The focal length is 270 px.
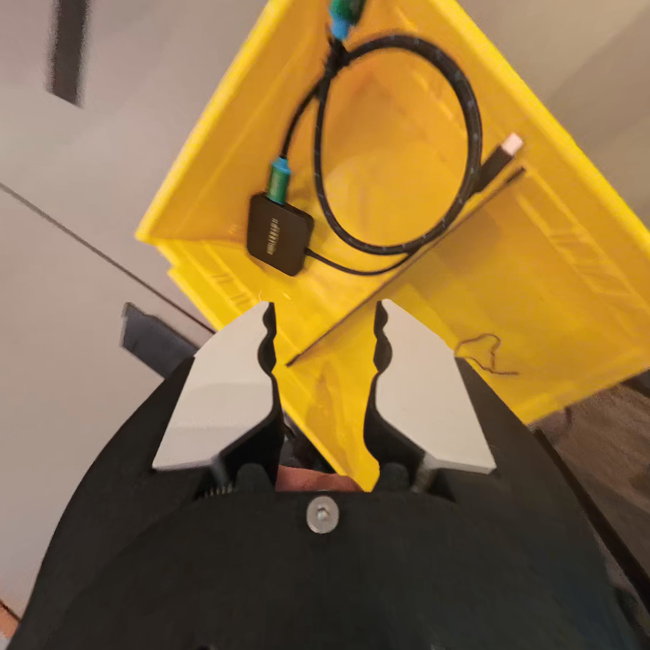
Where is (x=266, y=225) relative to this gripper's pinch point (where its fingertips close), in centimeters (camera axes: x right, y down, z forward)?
(-5.3, -7.9, 10.4)

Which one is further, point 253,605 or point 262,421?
point 262,421

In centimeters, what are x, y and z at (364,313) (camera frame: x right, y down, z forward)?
(3.9, -1.2, 26.9)

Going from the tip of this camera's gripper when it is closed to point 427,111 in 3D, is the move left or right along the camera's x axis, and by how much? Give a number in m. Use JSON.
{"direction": "right", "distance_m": 0.070}

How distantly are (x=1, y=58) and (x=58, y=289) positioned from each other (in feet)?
0.877

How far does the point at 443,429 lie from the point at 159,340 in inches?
15.32

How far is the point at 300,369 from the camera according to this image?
231 mm

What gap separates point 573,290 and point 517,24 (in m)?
0.188

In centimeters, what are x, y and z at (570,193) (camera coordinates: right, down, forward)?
(12.1, -6.5, 13.5)

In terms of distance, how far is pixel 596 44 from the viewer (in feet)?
0.586

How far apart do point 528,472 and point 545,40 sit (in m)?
0.279

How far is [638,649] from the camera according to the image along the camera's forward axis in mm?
870

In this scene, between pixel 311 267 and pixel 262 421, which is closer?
pixel 262 421

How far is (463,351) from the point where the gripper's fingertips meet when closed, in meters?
0.170

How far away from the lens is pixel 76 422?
18.40 inches

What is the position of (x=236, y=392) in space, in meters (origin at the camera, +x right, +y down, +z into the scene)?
(-0.025, 0.019, 0.078)

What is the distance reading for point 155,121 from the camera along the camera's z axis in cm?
28.0

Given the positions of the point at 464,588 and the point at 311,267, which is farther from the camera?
the point at 311,267

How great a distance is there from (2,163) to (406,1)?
51.5 cm

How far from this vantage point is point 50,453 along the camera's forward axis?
51.8 cm

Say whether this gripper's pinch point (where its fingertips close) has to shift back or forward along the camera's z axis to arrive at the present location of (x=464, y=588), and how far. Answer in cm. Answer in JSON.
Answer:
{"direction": "back", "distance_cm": 10.2}

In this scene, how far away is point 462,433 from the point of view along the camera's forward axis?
0.067 meters

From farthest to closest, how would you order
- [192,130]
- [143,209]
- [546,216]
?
1. [143,209]
2. [192,130]
3. [546,216]

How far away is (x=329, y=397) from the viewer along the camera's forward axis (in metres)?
0.233

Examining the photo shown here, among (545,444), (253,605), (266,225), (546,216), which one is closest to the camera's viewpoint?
(253,605)

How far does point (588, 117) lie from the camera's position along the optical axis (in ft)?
0.619

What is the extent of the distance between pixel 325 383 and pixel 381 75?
244 millimetres
